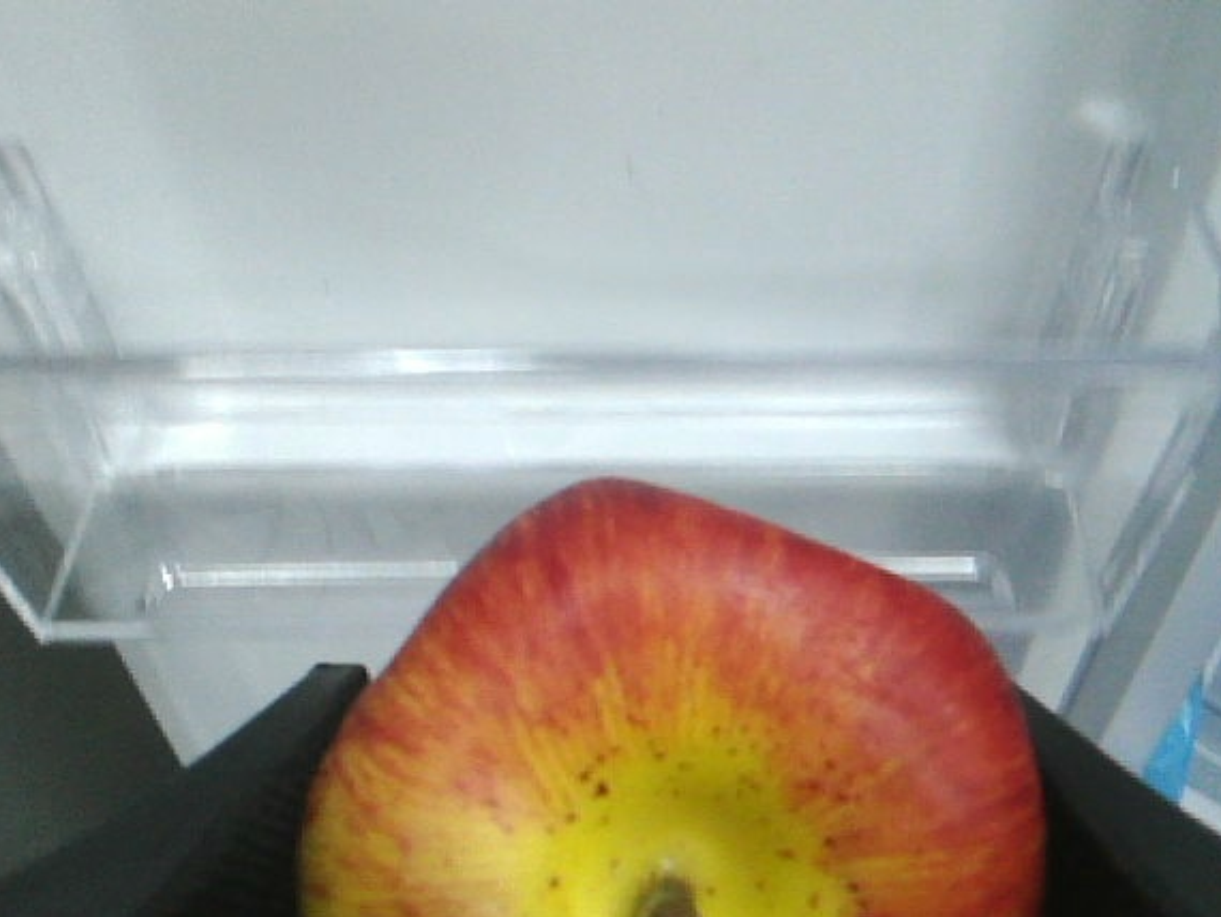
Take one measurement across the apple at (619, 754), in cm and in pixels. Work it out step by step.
Real span ≈ 6.1 cm
Opposite edges: (328, 754), (1033, 754)
Apparent span = 1033 - 328 = 705 px
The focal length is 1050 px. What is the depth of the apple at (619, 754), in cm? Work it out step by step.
Distance from the camera = focal length * real span / apparent span = 1050 * 6.1 / 705 = 9.1 cm
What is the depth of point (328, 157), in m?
0.292
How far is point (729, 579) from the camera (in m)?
0.089
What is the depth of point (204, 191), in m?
0.294
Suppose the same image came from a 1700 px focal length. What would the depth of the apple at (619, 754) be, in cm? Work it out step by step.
Distance from the camera = focal length * real span / apparent span = 1700 * 6.1 / 705 = 14.7 cm
